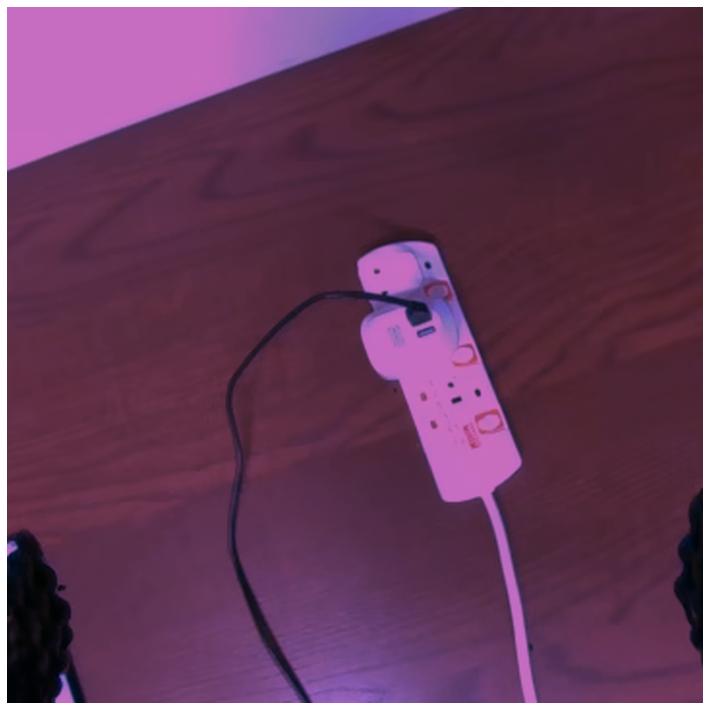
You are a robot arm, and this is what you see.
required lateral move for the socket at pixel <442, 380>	right
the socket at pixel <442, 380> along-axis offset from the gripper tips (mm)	355
